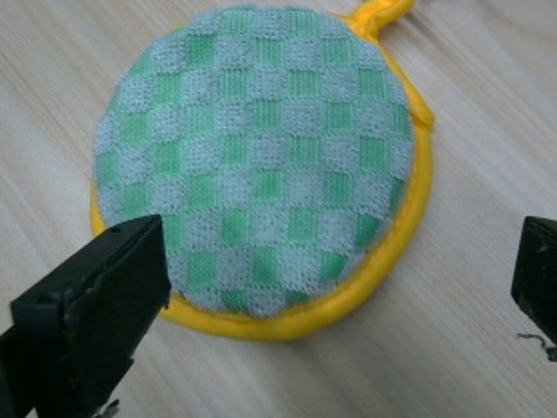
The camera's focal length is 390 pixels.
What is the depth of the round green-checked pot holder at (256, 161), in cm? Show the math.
True size ≈ 11.7 cm
Opposite edges: (95, 189), (432, 156)
Size in the image = sqrt((432 - 95)^2 + (189 - 156)^2) = 339 px
Depth = focal length * true size / size in the image = 390 * 11.7 / 339 = 13.5 cm
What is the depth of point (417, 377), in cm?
13.5
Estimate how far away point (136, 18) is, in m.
0.169
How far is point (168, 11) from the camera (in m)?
0.170
